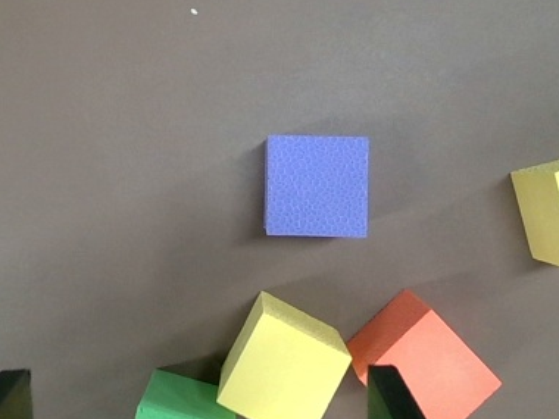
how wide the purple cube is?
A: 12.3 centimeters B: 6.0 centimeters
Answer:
B
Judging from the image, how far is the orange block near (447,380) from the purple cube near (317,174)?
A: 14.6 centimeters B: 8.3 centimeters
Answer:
A
